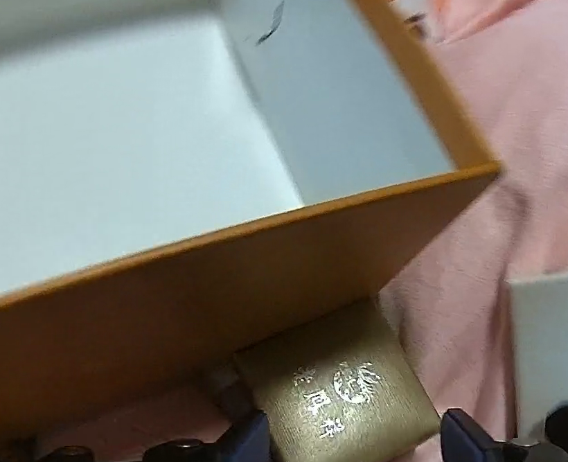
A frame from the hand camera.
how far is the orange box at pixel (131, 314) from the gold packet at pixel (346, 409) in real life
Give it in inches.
Approx. 3.8 inches
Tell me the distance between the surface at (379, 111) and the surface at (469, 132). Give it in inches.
Approx. 1.6 inches
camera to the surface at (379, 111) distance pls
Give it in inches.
Approx. 6.4 inches
